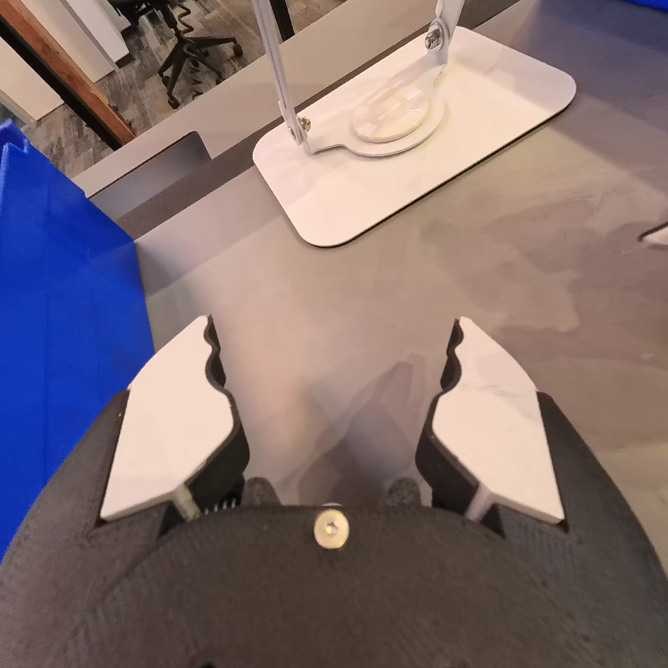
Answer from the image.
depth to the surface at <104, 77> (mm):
2633
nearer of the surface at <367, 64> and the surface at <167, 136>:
surface at <367, 64>
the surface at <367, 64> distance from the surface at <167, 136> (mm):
242
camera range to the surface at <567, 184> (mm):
176
